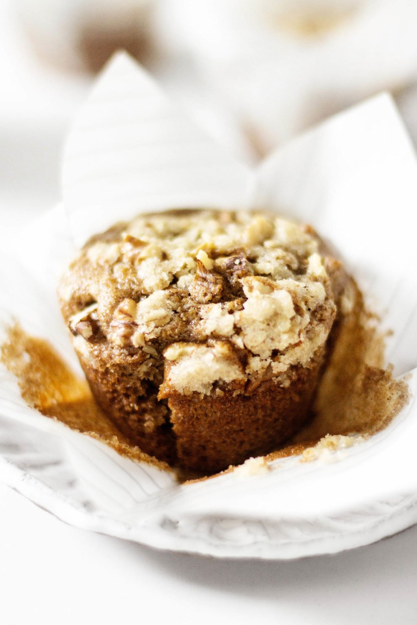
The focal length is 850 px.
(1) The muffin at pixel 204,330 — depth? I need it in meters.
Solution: 0.217 m
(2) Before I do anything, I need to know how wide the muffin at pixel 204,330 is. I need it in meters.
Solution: 0.070 m
